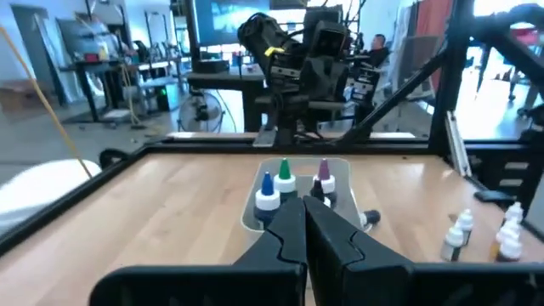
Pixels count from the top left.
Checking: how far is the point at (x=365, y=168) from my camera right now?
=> 0.591 m.
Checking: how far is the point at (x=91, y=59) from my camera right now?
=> 3.765 m.
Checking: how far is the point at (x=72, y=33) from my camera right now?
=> 3.670 m.
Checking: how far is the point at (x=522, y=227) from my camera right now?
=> 0.393 m.
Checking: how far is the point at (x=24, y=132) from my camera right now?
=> 3.702 m.
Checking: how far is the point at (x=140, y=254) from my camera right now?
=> 0.366 m.
